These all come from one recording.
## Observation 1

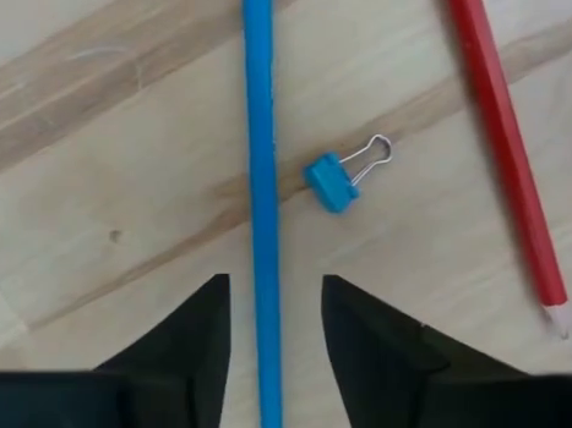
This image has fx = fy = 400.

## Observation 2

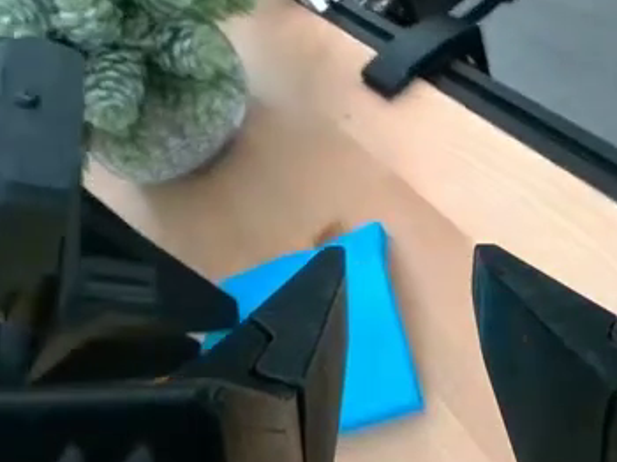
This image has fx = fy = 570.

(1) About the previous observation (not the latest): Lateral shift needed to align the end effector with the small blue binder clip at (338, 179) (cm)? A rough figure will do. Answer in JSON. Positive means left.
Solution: {"left_cm": -2}
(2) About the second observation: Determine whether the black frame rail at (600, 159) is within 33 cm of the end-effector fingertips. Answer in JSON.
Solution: {"answer": true}
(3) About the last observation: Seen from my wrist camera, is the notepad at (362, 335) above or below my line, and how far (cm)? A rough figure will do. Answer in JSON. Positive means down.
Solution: {"down_cm": 7}
